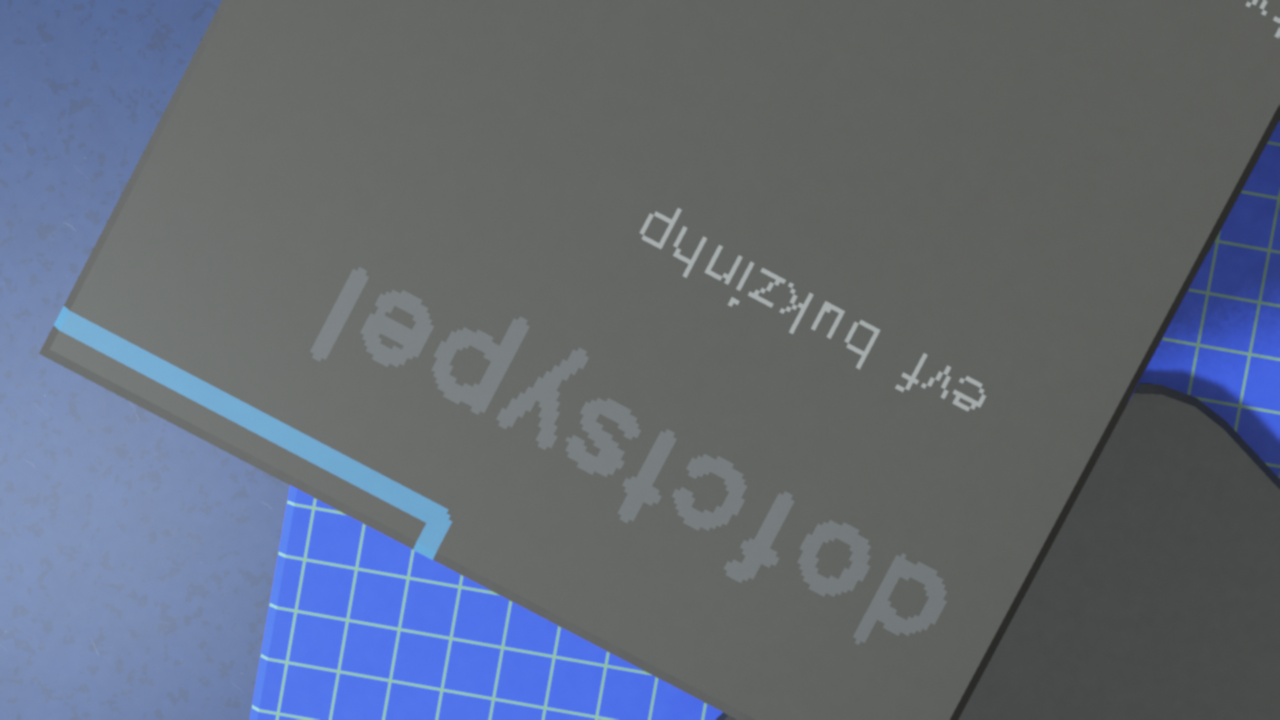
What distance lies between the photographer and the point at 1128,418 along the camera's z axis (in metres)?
0.324

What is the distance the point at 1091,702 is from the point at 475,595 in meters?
0.130

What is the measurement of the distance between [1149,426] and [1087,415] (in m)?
0.224

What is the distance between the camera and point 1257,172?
33.3 cm

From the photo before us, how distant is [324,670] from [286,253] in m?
0.238

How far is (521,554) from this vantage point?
0.371 ft

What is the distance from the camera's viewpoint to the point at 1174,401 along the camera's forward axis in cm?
32.4

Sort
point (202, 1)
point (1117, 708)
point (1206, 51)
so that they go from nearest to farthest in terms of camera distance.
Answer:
point (1206, 51)
point (1117, 708)
point (202, 1)

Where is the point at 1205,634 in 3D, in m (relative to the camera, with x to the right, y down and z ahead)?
(0.117, 0.057, 0.325)

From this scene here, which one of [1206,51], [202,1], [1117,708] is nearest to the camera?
[1206,51]

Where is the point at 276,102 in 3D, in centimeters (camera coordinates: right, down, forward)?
(-2.6, -1.8, 11.2)

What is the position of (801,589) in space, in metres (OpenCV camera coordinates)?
(0.012, 0.016, 0.113)

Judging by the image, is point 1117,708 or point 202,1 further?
point 202,1

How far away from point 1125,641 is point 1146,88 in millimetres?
236

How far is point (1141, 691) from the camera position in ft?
1.068

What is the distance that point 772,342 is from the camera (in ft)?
0.370

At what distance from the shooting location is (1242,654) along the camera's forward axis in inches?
12.81

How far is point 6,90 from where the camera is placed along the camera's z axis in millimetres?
1253

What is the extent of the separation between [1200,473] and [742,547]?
238 millimetres

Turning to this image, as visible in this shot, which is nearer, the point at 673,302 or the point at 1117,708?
the point at 673,302

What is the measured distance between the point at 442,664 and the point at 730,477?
234 millimetres

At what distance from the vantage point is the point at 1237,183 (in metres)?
0.113

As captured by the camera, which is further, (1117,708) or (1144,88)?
(1117,708)
